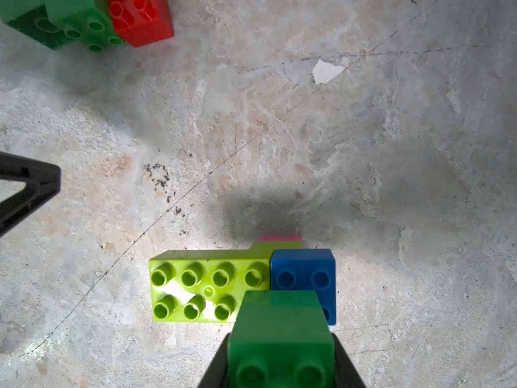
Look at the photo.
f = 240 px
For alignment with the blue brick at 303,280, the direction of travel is right.
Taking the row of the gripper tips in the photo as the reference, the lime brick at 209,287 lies above it.
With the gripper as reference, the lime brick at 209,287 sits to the left.
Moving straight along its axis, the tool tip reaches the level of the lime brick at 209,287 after 1.3in.
